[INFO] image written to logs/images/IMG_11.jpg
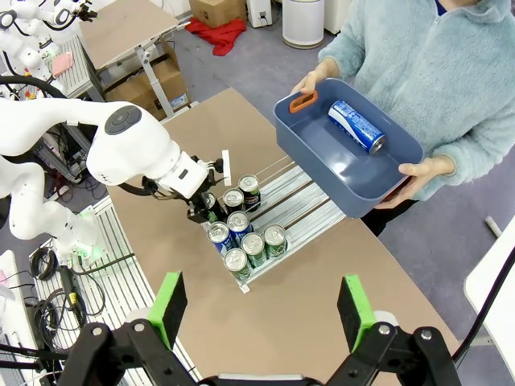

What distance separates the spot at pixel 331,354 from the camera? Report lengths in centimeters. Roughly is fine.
63 cm.
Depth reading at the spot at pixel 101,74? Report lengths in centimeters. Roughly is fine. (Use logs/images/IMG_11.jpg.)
219 cm.
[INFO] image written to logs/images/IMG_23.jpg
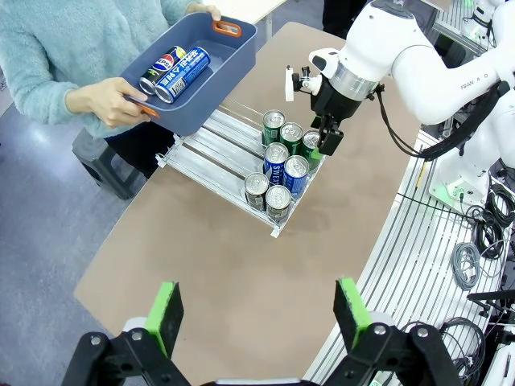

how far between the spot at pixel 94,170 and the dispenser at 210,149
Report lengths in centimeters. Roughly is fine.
117 cm.
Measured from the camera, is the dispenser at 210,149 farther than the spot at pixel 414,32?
Yes.
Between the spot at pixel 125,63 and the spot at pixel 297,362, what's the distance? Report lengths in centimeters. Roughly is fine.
81 cm.
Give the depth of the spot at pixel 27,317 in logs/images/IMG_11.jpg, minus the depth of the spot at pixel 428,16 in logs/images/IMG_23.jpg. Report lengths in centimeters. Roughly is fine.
-158 cm.
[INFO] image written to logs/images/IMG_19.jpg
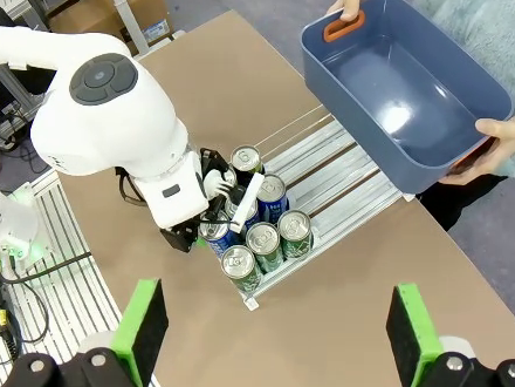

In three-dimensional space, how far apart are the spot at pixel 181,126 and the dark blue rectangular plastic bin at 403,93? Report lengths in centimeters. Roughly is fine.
35 cm.
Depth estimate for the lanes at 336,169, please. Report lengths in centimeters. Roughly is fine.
82 cm.
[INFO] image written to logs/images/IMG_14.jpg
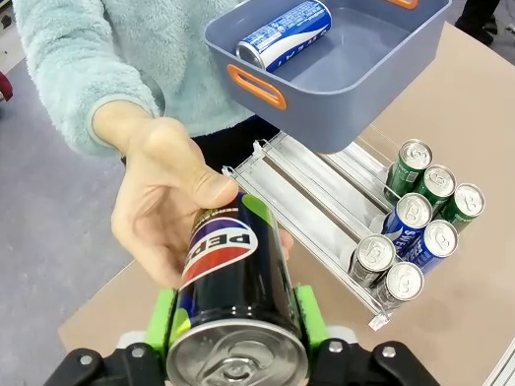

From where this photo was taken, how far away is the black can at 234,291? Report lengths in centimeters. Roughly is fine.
11 cm.
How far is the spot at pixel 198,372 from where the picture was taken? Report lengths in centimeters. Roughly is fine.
11 cm.
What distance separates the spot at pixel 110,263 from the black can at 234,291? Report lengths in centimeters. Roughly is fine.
164 cm.
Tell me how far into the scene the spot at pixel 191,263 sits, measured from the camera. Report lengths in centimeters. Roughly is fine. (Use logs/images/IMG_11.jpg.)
78 cm.
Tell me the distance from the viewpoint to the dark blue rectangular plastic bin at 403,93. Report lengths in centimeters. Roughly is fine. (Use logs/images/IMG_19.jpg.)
62 cm.
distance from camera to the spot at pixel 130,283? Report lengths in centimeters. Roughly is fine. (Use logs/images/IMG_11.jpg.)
90 cm.
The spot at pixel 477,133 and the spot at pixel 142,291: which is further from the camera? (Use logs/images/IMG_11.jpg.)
The spot at pixel 142,291.
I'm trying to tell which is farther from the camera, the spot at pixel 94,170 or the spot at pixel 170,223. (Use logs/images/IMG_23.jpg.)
The spot at pixel 94,170.
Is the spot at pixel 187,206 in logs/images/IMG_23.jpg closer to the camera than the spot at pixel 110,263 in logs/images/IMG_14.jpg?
Yes.
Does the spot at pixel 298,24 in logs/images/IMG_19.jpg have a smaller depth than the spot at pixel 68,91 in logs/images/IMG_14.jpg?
No.
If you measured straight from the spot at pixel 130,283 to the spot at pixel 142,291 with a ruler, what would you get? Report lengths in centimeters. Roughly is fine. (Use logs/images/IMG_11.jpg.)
6 cm.
